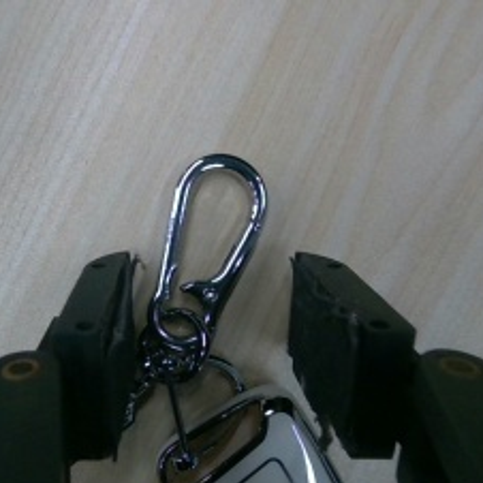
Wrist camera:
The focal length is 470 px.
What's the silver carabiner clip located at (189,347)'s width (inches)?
about 0.7 inches
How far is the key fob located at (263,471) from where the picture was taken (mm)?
about 98 millimetres
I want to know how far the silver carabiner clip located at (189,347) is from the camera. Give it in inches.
about 4.3 inches
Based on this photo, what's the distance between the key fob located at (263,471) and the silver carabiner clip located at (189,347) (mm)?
about 31 millimetres
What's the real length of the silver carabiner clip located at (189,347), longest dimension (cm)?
about 5.3 centimetres
